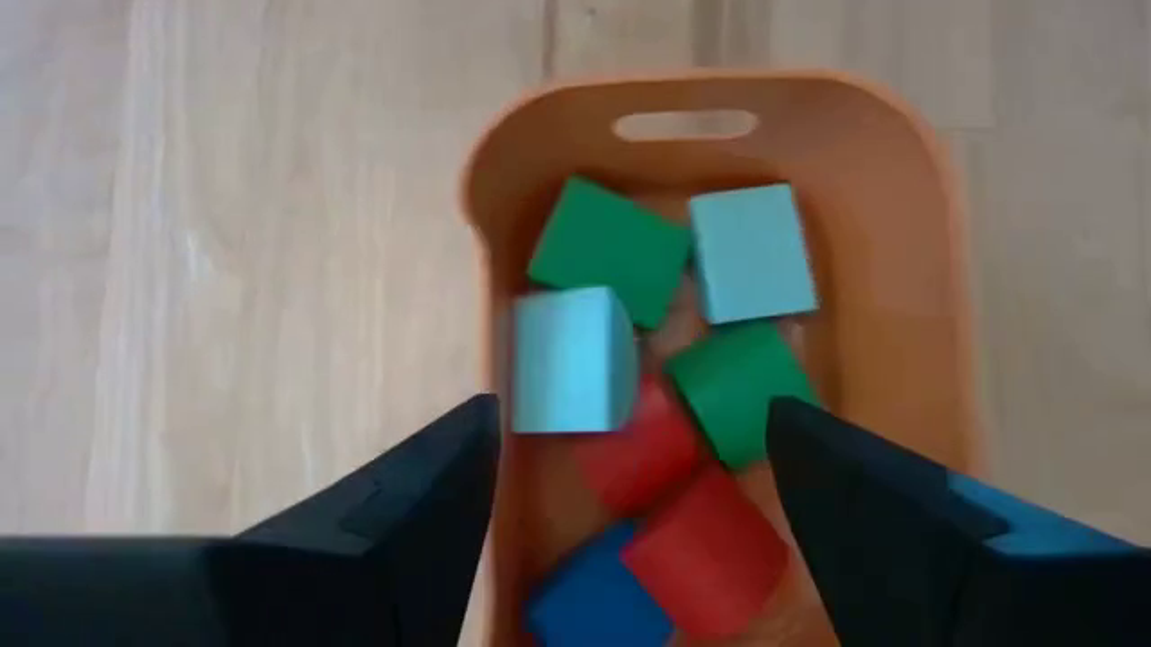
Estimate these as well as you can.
- At what distance from the camera does the red block at (705, 558) appear? Reply in plain English.
- Looking through the camera, the red block at (705, 558) is about 14.1 cm away.
- How far away from the viewer does the light blue block at (758, 284) sit? Reply in plain English.
- In this image, the depth of the light blue block at (758, 284) is roughly 15.6 cm.
- Let's figure out how wide the red block at (705, 558) is. Reply in plain English.
- The true width of the red block at (705, 558) is 3.4 cm.
- Give your best guess for how wide the light blue block at (758, 284) is. Reply in plain English.
- The light blue block at (758, 284) measures 2.9 cm across.
- How far is the red block at (705, 558) from the light blue block at (758, 284)? Reply in plain English.
- The actual distance between the red block at (705, 558) and the light blue block at (758, 284) is close to 7.1 cm.
- how far away is the orange bowl from the camera in this shot
Reply in plain English.
- The orange bowl is at a depth of 13.2 cm.
